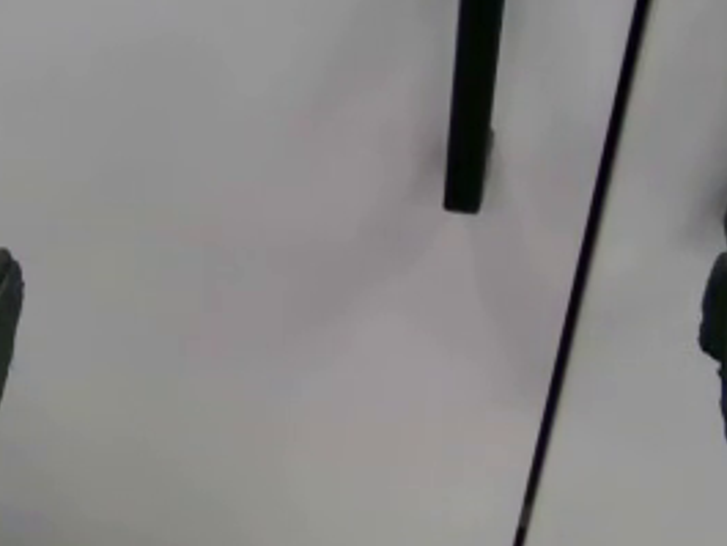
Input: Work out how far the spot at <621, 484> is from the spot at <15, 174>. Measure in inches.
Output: 9.5 in.
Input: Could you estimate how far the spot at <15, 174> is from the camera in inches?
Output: 11.6 in.
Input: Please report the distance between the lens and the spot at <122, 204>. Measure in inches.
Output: 11.6 in.
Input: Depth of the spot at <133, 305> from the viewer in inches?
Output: 12.7 in.
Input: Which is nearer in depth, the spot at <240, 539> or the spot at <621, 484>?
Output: The spot at <621, 484>.
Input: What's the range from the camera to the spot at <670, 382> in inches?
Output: 11.7 in.
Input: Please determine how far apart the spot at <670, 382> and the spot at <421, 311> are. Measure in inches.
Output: 3.3 in.
